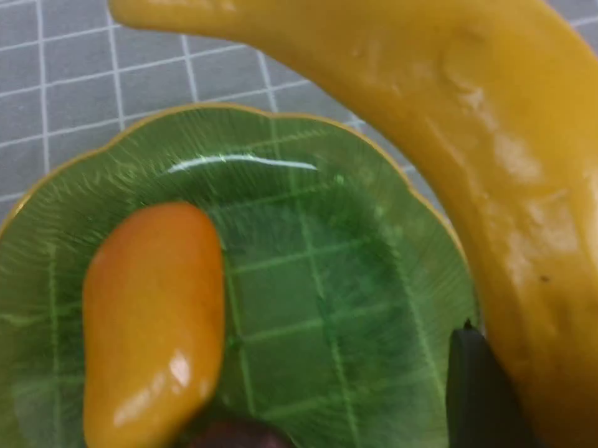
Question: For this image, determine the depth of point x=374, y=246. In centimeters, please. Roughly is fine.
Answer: Around 32 centimetres

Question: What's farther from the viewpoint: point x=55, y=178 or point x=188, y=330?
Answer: Point x=55, y=178

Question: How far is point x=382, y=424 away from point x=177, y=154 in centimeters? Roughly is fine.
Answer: Around 19 centimetres

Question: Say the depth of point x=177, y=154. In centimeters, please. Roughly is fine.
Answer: Around 33 centimetres

